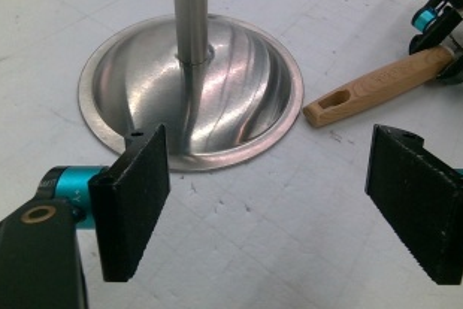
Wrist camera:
* **the handle grip opening (m):** 0.021
